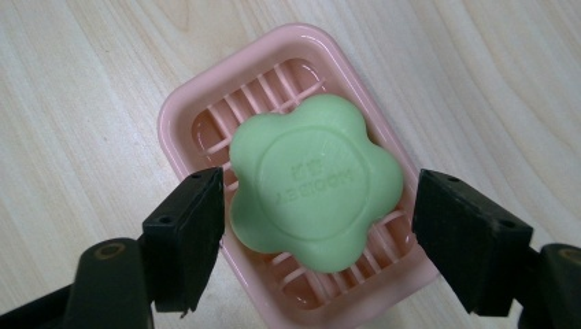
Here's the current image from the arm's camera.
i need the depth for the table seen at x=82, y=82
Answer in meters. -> 0.159 meters
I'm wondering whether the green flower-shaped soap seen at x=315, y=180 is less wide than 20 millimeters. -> nope
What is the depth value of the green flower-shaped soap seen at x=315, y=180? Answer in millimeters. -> 101 millimeters
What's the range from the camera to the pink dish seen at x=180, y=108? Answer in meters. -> 0.123 meters
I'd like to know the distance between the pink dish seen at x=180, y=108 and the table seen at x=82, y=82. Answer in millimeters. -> 77 millimeters
